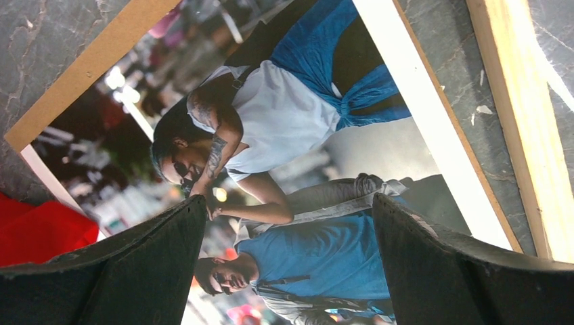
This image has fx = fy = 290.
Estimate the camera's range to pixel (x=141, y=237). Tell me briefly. In camera coordinates, pixel (x=141, y=237) has a depth of 8.9 cm.
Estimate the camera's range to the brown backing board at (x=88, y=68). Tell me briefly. In camera coordinates, the brown backing board at (x=88, y=68) has a depth of 20.0 cm.
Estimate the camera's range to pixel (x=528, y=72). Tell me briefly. In camera coordinates, pixel (x=528, y=72) has a depth of 12.9 cm.
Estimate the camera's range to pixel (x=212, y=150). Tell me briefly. In camera coordinates, pixel (x=212, y=150) has a depth of 20.1 cm.
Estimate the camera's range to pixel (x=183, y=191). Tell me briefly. In camera coordinates, pixel (x=183, y=191) has a depth of 22.0 cm.
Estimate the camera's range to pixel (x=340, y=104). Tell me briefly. In camera coordinates, pixel (x=340, y=104) has a depth of 17.0 cm.
